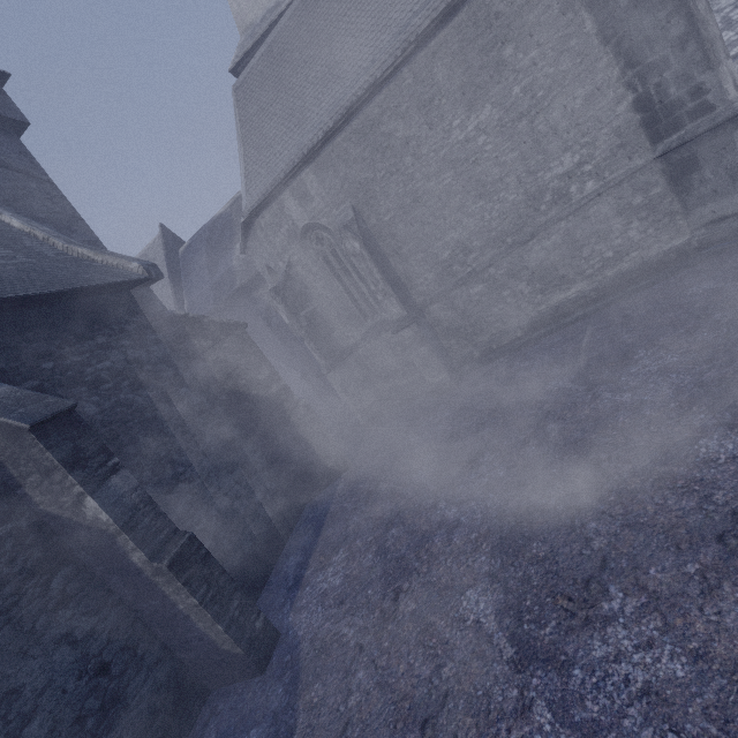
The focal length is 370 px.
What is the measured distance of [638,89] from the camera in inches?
302

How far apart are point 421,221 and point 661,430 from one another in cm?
763

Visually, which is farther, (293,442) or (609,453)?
(293,442)

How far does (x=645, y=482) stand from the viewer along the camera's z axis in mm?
4395

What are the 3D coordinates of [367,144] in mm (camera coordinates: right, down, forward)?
(-46, -5988, 9852)

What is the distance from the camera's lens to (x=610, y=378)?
6539 mm

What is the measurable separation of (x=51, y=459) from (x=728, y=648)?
7.20 meters

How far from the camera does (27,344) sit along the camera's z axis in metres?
6.24

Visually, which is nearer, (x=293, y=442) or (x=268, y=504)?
(x=268, y=504)

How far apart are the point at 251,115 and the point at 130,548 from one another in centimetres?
1324

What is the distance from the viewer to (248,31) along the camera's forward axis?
16.9 metres

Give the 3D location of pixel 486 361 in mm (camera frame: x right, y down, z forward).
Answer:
(3417, -219, 10773)

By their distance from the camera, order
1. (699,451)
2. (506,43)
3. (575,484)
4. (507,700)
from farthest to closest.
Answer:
(506,43) > (575,484) > (699,451) > (507,700)

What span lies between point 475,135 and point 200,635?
452 inches

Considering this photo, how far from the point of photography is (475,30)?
26.9ft

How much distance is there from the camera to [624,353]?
6.95 meters

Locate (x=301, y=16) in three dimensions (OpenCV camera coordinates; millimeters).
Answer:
(-2079, -10860, 11375)

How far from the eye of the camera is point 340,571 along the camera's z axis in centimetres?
652

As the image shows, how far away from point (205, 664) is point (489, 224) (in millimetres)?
10885

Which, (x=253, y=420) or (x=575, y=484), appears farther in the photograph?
(x=253, y=420)

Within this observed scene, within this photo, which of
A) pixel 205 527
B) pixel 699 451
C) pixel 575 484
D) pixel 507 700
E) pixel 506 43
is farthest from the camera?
pixel 506 43

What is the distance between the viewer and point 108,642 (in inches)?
203

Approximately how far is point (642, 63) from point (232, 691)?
13461 mm
